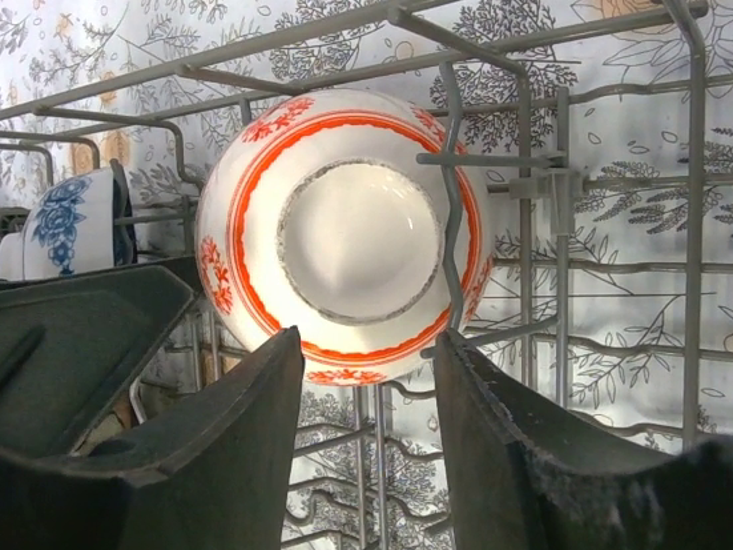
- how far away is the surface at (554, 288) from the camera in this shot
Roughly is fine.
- 22 cm.
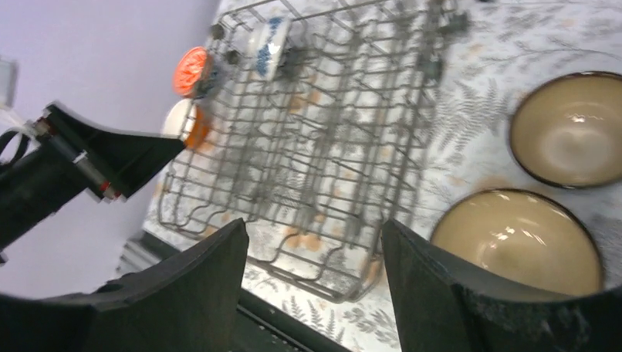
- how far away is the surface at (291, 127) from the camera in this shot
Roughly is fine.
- 59 cm.
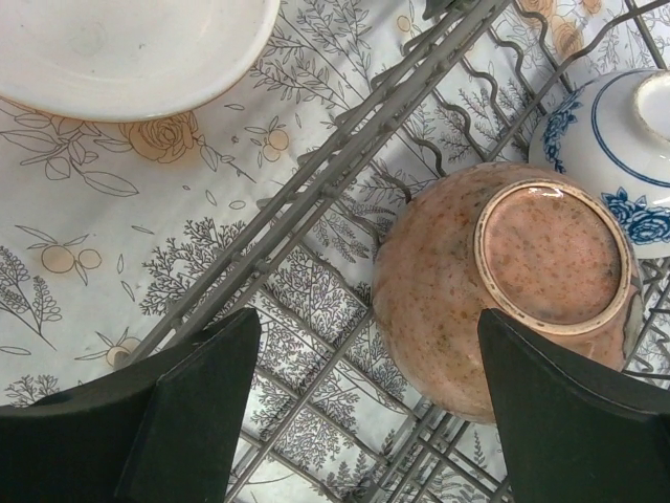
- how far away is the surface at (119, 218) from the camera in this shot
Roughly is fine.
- 20 cm.
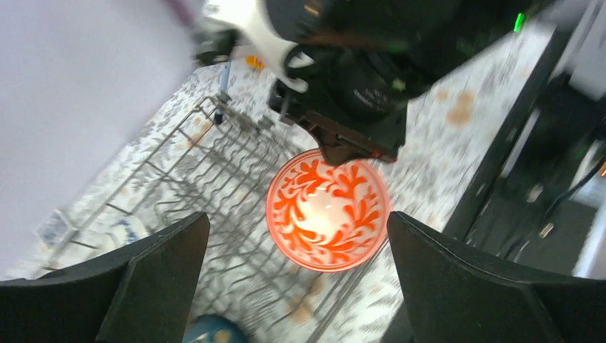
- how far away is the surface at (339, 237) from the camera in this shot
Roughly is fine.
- 31 cm.
